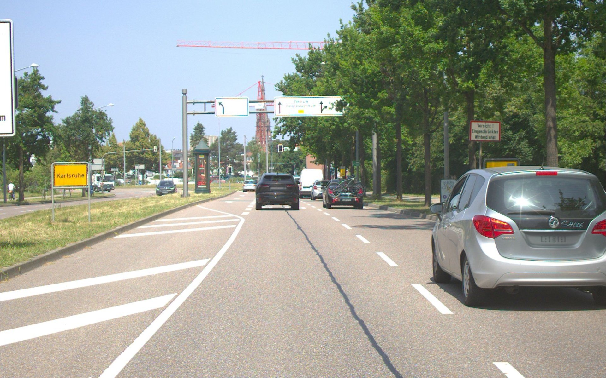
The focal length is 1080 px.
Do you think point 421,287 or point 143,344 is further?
point 421,287

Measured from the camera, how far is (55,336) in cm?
981

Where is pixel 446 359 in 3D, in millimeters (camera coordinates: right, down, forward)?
(1173, 1393, 8705)

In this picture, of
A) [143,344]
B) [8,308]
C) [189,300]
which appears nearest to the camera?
[143,344]

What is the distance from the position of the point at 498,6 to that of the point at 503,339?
60.2 ft

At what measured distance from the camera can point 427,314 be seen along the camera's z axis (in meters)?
11.4

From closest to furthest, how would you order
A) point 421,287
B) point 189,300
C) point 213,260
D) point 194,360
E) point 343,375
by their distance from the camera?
1. point 343,375
2. point 194,360
3. point 189,300
4. point 421,287
5. point 213,260

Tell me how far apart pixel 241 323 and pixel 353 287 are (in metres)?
3.60

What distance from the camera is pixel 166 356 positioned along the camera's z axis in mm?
8836

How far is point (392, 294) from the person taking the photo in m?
13.2

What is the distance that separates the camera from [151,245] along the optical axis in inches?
852

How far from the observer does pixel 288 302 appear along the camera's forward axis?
12353 millimetres

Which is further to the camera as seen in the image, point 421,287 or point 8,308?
point 421,287

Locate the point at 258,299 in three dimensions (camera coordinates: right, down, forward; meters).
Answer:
(-0.50, 1.33, 12.65)

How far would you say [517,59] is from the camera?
1307 inches

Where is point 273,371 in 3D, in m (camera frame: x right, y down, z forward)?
(-0.21, 1.39, 8.12)

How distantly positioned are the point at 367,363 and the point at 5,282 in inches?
289

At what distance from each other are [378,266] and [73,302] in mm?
6203

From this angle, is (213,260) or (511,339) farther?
(213,260)

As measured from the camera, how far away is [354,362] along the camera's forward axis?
28.4ft

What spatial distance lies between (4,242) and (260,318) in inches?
424

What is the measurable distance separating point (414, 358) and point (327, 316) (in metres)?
2.53

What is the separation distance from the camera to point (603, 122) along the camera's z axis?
54.5 metres
